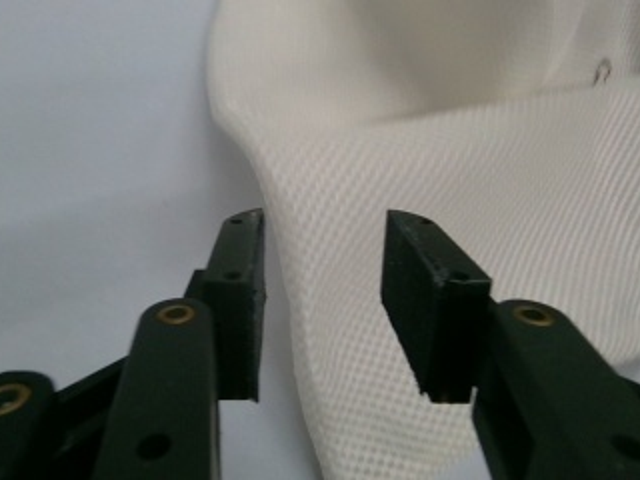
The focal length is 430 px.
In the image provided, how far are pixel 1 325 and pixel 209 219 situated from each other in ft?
0.283

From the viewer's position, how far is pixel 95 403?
0.065 meters

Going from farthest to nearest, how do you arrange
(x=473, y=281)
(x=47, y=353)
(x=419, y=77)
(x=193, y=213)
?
1. (x=419, y=77)
2. (x=193, y=213)
3. (x=47, y=353)
4. (x=473, y=281)

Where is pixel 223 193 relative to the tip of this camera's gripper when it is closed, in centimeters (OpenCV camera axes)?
(-4.4, -2.8, 8.1)

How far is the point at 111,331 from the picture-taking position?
0.152 m

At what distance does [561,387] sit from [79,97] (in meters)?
0.200

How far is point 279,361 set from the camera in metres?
0.181

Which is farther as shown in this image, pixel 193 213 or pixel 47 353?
pixel 193 213

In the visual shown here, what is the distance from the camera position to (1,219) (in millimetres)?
148

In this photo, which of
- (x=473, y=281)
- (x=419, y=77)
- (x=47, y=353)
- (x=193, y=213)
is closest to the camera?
(x=473, y=281)

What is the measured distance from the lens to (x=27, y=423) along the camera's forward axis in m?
0.051

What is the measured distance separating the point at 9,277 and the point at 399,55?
8.84 inches

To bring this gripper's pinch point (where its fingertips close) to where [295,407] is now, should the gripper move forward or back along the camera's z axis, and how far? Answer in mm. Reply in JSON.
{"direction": "forward", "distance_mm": 64}

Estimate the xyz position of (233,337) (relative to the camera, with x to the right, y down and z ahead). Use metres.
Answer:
(-0.016, 0.018, 0.078)

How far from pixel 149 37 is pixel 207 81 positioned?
0.037m

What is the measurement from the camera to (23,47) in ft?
0.582

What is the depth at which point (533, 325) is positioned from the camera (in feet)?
0.244

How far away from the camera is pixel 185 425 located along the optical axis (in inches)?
2.02

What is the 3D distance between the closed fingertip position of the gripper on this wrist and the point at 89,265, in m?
0.098

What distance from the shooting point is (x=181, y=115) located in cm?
20.0

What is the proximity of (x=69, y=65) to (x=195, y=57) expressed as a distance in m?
0.061

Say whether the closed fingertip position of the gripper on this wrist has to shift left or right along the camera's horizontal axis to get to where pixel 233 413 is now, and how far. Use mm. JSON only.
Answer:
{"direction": "left", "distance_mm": 34}

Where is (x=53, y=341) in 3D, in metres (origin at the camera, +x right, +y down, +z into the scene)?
(-0.093, 0.035, 0.142)

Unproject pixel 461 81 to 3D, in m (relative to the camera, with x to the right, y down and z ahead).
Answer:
(0.081, -0.093, 0.259)

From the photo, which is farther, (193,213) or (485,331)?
(193,213)

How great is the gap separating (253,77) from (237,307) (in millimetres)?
170
